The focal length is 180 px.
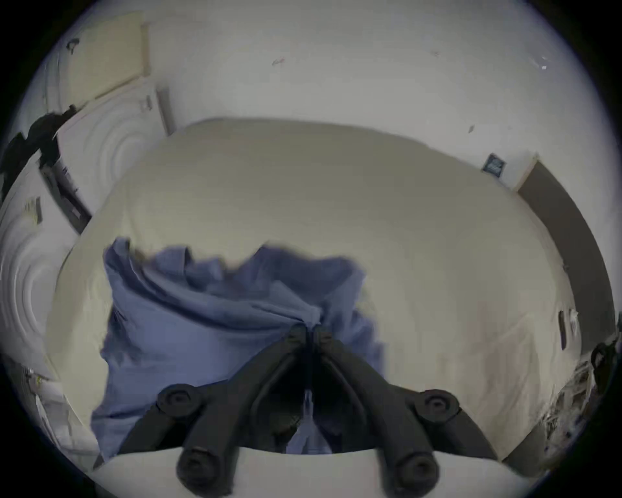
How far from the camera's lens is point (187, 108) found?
63.3 centimetres

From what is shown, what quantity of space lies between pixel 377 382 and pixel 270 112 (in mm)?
824

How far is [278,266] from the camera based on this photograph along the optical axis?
0.602 ft

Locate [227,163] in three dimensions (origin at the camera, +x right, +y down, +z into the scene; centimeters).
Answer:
(-15.8, -16.1, 29.8)

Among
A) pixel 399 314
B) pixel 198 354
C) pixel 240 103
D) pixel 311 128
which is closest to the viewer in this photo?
pixel 198 354

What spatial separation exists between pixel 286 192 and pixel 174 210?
6.89 inches

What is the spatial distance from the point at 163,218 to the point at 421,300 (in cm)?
35.9

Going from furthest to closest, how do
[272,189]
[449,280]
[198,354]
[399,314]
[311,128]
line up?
[311,128] > [272,189] > [449,280] > [399,314] > [198,354]

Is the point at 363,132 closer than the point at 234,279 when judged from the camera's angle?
No

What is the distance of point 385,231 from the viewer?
0.761 ft

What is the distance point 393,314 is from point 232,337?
0.16 m

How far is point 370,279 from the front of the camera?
19.0 cm

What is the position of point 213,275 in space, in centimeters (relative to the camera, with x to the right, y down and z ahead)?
(-10.2, 2.6, 17.4)

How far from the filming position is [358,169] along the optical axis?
12.79 inches

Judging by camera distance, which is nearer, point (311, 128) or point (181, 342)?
point (181, 342)

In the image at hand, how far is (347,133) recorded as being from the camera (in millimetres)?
463

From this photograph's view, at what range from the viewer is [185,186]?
0.25 m

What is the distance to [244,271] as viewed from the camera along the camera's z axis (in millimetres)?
179

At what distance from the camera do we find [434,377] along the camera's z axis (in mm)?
132

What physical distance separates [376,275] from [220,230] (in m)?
0.19

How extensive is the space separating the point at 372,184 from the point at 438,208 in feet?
0.45

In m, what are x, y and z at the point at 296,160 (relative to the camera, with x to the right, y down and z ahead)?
(-0.028, -0.169, 0.320)

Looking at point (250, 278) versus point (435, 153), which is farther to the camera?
point (435, 153)
